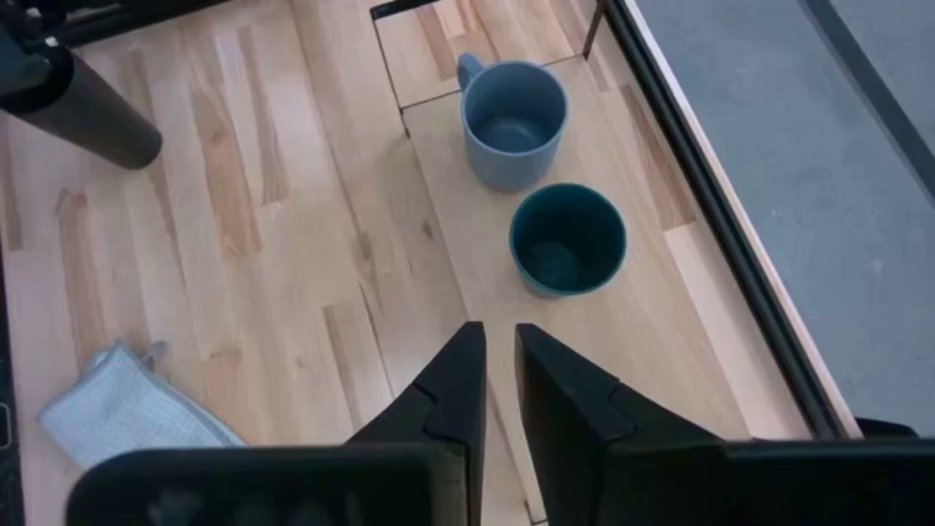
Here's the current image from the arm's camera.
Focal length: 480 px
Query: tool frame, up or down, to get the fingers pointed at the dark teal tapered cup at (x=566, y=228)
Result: For pointing at the dark teal tapered cup at (x=566, y=228), the required vertical shift in gripper coordinates is down.
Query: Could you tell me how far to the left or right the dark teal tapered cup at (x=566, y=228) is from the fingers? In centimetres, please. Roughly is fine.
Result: I need to move sideways to line up with the dark teal tapered cup at (x=566, y=228), and the move is 8 centimetres to the right.
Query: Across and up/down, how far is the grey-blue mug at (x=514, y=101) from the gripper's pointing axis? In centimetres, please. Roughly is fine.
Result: In the gripper frame, pointing the fingers straight at the grey-blue mug at (x=514, y=101) calls for a shift of 3 centimetres to the right and 4 centimetres up.
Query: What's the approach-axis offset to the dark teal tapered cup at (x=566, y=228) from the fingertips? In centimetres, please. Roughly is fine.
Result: Moving straight along its axis, the tool tip reaches the level of the dark teal tapered cup at (x=566, y=228) after 30 centimetres.
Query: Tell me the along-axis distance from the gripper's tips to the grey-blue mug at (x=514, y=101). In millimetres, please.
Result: The forward distance from the fingertips along the gripper's axis to the grey-blue mug at (x=514, y=101) is 367 millimetres.
